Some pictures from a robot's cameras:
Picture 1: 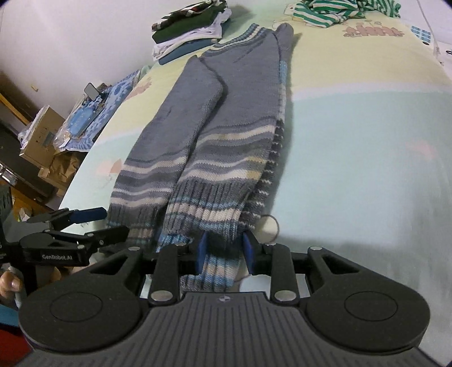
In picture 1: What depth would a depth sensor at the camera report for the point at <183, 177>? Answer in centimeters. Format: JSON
{"result_cm": 21.7}

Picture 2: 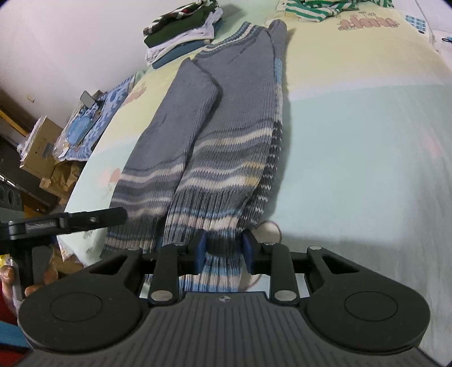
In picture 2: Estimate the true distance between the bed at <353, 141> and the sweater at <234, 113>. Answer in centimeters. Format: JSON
{"result_cm": 13.3}

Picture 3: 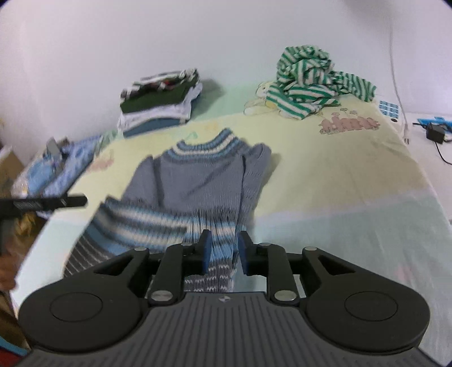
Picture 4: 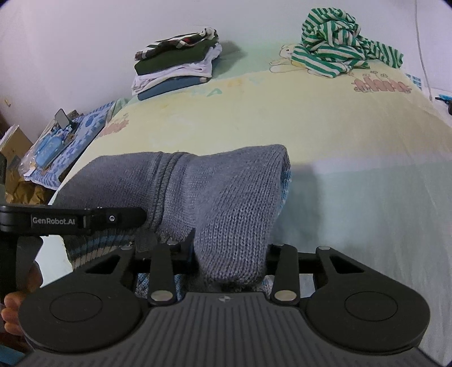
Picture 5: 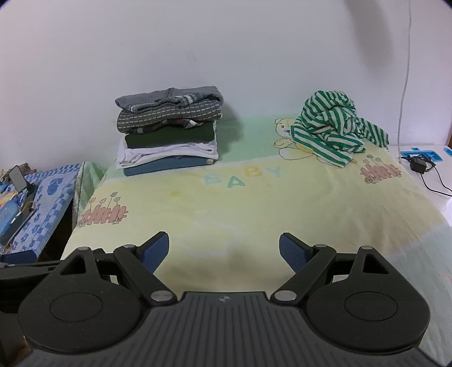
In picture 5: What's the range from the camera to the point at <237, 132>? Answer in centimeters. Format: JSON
{"result_cm": 60.5}

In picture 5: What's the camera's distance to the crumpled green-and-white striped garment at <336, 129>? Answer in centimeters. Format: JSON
{"result_cm": 45.2}

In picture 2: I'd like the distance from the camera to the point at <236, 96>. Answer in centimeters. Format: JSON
{"result_cm": 24.9}

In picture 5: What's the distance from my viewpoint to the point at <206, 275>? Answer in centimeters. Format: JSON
{"result_cm": 27.3}

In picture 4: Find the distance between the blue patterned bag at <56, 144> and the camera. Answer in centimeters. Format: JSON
{"result_cm": 65.3}

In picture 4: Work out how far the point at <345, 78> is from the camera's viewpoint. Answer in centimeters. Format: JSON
{"result_cm": 32.4}

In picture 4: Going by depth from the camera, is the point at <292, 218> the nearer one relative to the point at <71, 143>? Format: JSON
{"result": true}

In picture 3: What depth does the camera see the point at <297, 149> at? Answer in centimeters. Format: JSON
{"result_cm": 33.6}

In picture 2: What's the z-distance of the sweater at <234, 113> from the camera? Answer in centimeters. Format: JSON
{"result_cm": 23.1}

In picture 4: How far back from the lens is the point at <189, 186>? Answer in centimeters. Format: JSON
{"result_cm": 16.6}

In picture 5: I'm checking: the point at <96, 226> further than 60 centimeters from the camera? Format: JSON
{"result": false}

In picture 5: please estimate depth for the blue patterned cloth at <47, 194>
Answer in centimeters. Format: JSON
{"result_cm": 48.8}

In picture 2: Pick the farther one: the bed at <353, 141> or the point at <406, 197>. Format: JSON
{"result": "bed at <353, 141>"}

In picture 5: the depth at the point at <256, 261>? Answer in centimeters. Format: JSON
{"result_cm": 28.3}

